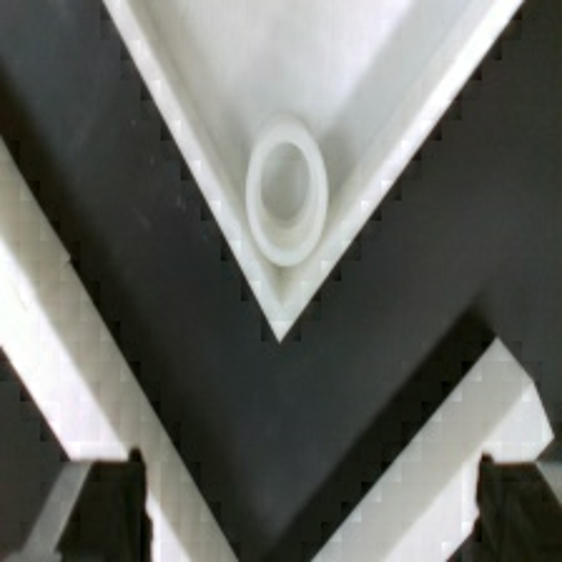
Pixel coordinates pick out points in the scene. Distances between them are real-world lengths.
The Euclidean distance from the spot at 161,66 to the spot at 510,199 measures 160 mm.
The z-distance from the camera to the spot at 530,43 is 178 mm.
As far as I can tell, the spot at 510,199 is 189 mm from the camera.
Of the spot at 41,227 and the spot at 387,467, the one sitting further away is the spot at 387,467.
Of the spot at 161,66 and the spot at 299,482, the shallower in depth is the spot at 161,66.
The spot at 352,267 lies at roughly 191 mm from the camera.
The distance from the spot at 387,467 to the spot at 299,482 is 47 mm.
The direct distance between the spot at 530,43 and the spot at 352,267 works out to 97 mm.
